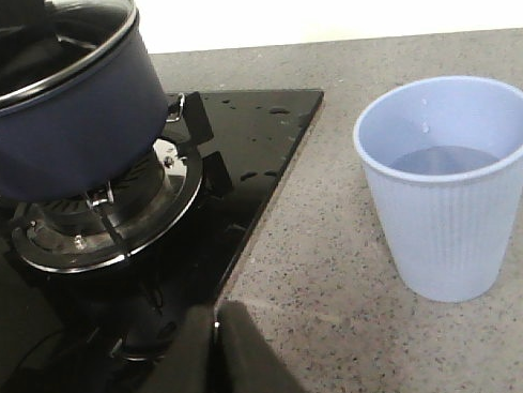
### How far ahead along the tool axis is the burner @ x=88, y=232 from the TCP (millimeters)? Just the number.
288

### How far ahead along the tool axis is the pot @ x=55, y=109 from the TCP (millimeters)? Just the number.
238

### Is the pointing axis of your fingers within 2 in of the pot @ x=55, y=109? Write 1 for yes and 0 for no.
0

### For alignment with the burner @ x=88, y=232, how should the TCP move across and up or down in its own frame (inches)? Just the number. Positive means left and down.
4, 4

